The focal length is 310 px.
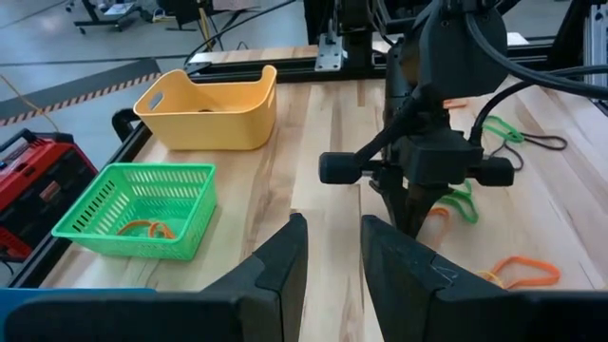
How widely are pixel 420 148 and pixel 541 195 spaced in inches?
8.92

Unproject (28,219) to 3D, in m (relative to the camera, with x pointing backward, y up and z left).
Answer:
(-1.293, -0.196, 1.180)

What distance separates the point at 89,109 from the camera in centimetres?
235.7

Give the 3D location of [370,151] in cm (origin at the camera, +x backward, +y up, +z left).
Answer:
(-30.1, 2.2, -6.2)

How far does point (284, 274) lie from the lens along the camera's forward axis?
0.213 ft

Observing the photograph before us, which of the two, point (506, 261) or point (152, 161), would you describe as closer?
point (506, 261)

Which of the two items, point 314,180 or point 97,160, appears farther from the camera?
point 97,160

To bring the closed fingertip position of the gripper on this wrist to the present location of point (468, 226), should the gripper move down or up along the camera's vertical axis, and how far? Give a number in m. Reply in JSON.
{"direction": "down", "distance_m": 0.040}

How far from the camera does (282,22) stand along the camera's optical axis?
3065 millimetres

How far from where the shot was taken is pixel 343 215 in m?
0.369

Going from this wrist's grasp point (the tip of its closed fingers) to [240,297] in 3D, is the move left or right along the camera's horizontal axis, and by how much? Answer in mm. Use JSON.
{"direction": "left", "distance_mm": 18}

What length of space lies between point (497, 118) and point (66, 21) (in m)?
5.362

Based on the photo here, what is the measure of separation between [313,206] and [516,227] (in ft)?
0.745

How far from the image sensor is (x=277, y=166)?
1.456 feet

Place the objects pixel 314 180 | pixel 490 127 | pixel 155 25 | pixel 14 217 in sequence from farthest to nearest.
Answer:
pixel 155 25 → pixel 14 217 → pixel 490 127 → pixel 314 180

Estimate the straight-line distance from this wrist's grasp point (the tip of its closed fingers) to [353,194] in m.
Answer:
0.286

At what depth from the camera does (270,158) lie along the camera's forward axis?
0.459m

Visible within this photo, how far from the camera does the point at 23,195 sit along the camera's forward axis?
1266 millimetres

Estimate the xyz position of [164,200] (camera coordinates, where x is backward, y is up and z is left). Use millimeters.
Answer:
(-414, -37, 192)

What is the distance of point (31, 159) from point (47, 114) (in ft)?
4.603

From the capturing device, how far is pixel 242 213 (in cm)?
38.8

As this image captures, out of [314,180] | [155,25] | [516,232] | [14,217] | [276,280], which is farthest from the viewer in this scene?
[155,25]

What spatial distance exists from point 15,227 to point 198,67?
1201 mm

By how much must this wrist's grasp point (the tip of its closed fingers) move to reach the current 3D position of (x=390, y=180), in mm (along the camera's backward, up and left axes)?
(-198, 12, -74)

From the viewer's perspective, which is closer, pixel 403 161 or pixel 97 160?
pixel 403 161

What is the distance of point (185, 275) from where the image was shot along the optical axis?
333 mm

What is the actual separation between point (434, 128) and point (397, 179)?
66 millimetres
